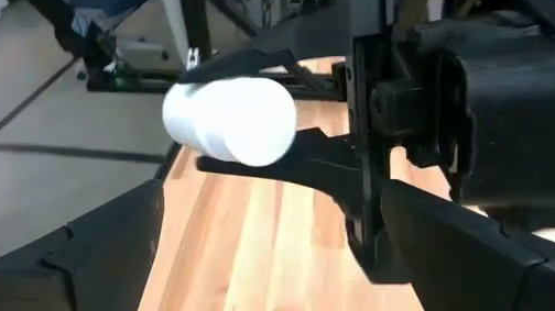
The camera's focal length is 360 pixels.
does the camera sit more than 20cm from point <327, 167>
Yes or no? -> no
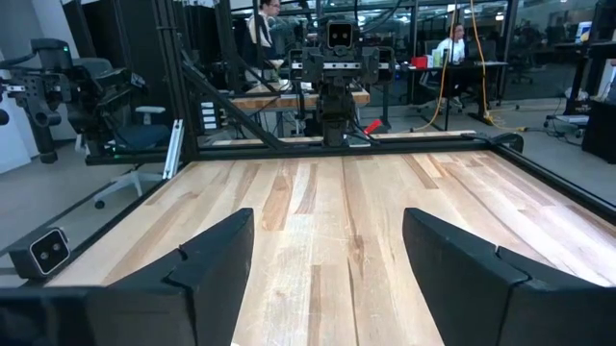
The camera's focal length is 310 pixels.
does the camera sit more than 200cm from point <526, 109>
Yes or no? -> yes
